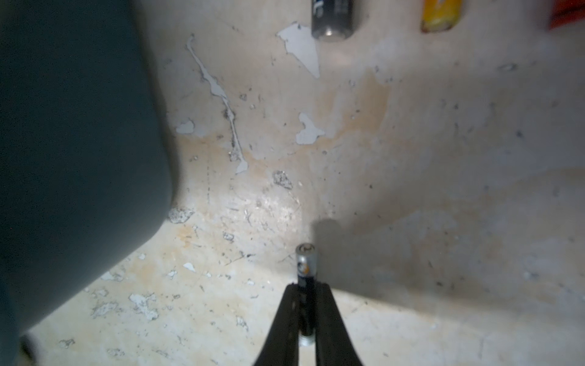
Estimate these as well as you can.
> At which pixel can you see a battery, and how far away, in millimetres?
(305, 262), 83 mm
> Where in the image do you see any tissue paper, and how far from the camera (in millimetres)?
Not in frame
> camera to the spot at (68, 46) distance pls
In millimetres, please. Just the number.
58
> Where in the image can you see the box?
(79, 127)
